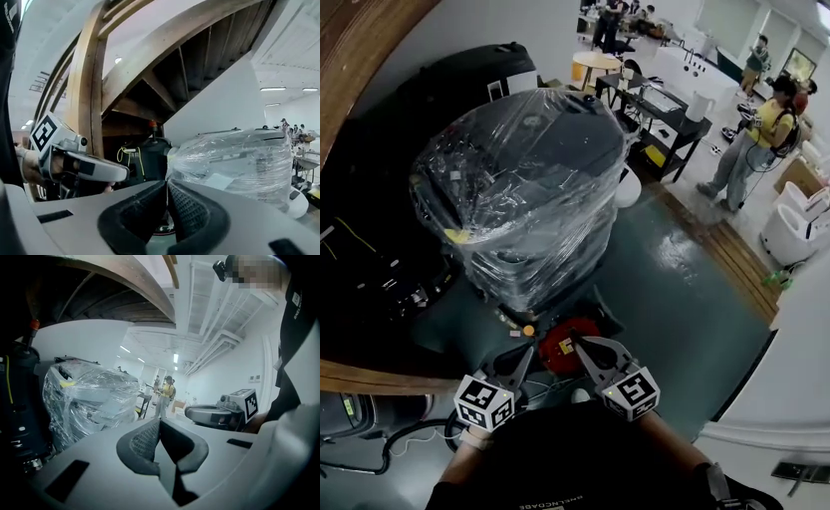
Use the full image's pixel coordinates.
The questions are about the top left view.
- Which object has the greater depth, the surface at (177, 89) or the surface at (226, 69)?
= surface at (226, 69)
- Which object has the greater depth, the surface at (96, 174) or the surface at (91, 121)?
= surface at (91, 121)
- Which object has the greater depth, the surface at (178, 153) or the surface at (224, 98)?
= surface at (224, 98)
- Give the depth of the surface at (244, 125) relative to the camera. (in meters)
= 1.54
